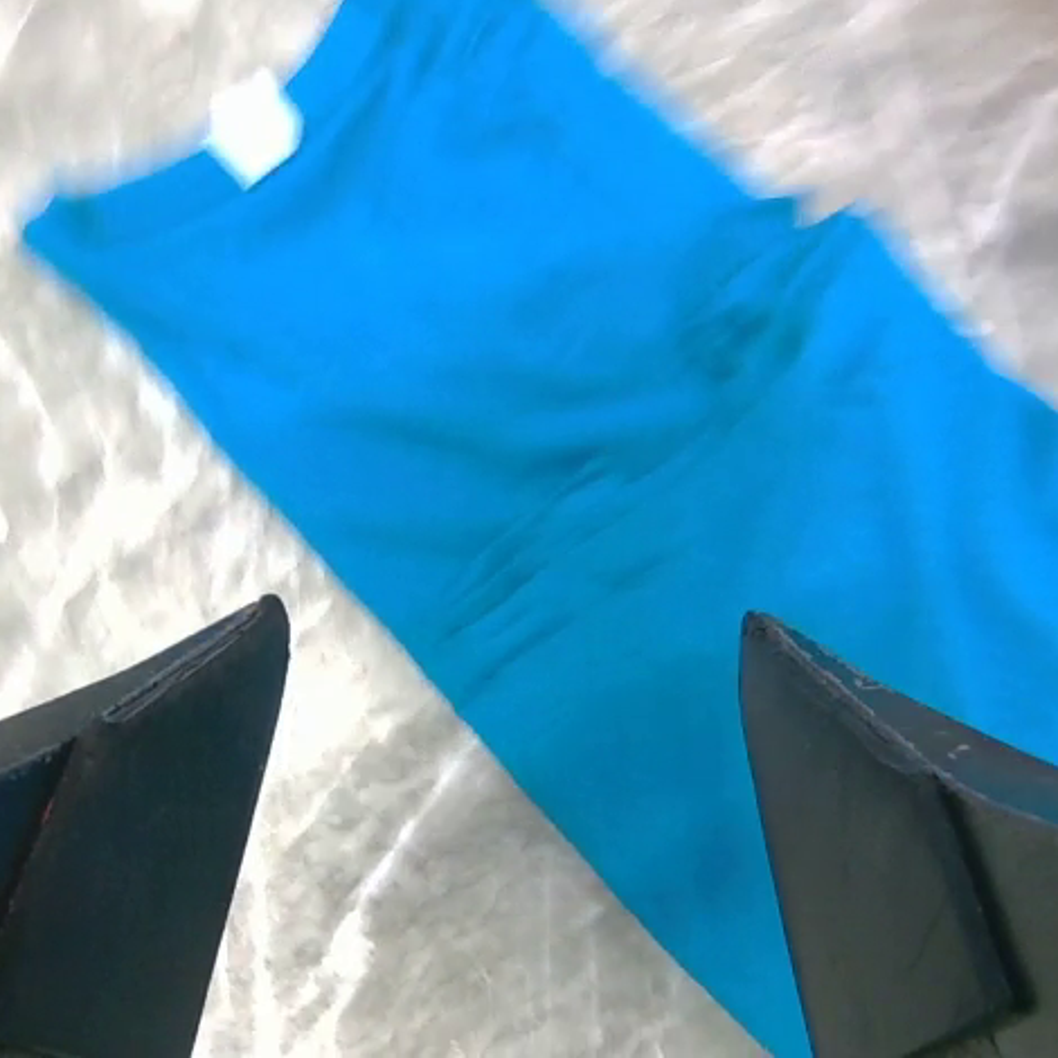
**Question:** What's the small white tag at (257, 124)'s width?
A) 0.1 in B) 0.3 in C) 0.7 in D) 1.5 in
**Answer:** D)

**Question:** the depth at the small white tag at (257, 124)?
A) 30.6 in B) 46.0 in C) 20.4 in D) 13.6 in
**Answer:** D)

